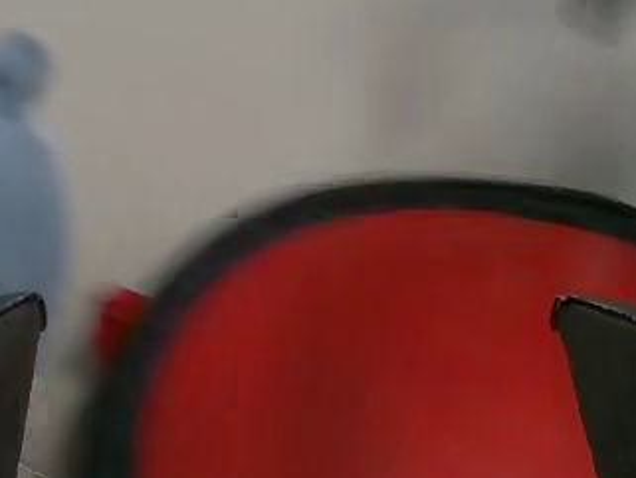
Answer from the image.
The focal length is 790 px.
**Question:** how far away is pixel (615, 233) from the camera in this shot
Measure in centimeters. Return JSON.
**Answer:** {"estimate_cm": 23.2}

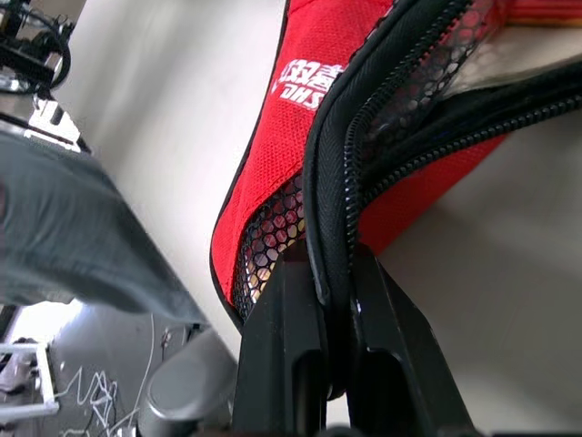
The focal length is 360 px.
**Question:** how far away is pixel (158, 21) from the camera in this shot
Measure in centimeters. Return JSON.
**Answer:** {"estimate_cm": 34.6}

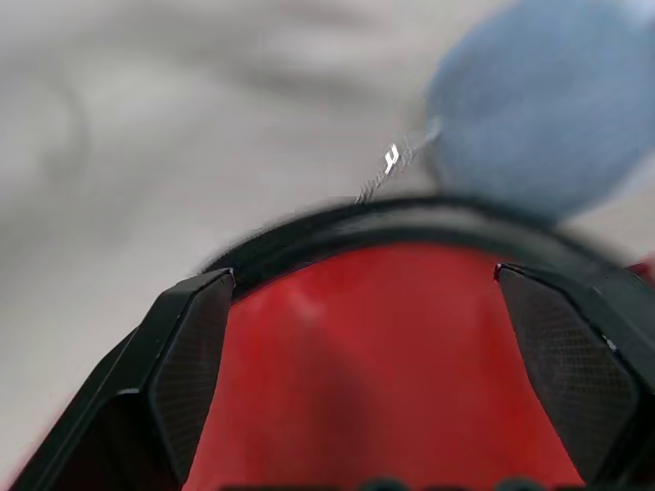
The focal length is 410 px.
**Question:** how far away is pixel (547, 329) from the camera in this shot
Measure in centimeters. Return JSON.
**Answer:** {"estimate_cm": 8.0}

